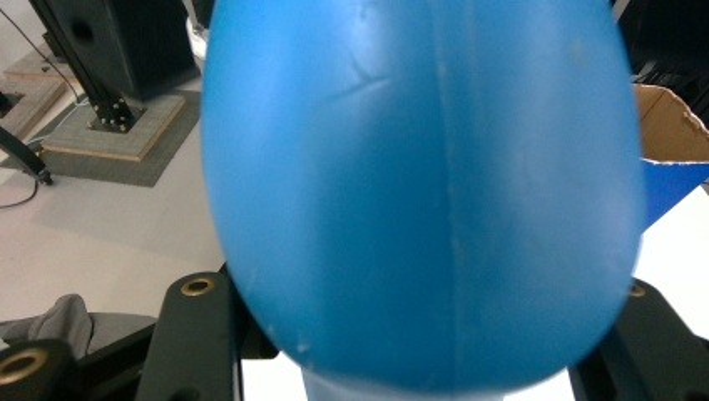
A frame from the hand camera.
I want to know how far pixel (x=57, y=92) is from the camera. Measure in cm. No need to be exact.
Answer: 160 centimeters
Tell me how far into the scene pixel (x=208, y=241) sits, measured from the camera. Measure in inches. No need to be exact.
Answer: 46 inches
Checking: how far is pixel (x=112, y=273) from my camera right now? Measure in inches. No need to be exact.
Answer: 43 inches
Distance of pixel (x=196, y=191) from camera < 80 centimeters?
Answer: no
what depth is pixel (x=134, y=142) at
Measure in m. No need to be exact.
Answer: 1.40 meters
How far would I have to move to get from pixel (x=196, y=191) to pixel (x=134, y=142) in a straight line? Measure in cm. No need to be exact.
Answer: 36 centimeters
